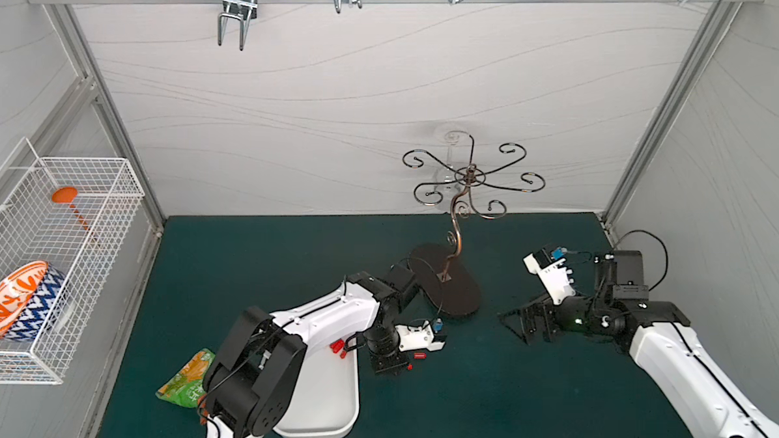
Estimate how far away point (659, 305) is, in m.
0.622
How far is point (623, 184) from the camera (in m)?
1.173
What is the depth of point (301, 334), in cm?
56.7
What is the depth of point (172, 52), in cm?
92.6
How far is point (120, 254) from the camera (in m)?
0.750
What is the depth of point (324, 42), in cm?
92.0
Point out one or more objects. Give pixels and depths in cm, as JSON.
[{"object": "white wire basket", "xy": [9, 293], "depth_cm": 66.1}, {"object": "metal scroll hook stand", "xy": [439, 270], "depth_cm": 108.6}, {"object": "double prong metal hook", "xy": [240, 2], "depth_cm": 79.4}, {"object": "orange blue patterned bowl", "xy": [17, 311], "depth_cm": 58.1}, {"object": "orange spoon in basket", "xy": [67, 194], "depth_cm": 81.2}]
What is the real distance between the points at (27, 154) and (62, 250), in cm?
17.5
